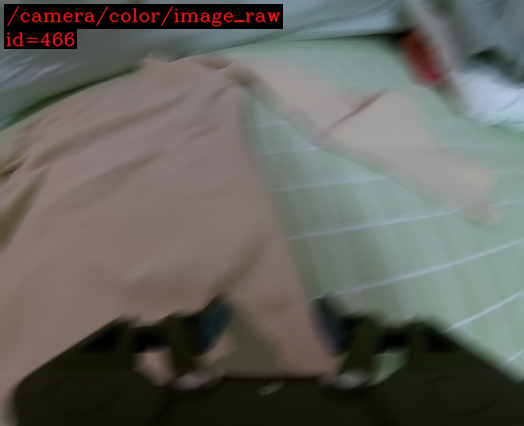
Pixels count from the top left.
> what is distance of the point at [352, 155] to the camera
Approximately 23.0 cm.
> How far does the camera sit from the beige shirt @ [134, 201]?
Approximately 20.7 cm.
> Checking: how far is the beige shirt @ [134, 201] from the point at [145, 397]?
Approximately 18.9 cm.
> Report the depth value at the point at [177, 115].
Approximately 28.3 cm.
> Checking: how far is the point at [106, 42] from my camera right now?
Approximately 34.9 cm.
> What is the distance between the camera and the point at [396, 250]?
Approximately 17.0 cm.
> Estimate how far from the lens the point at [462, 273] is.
Approximately 15.4 cm.
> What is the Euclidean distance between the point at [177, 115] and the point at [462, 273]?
Approximately 31.7 cm.
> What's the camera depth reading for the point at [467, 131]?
Approximately 26.0 cm.
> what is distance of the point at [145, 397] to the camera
Approximately 4.4 cm.
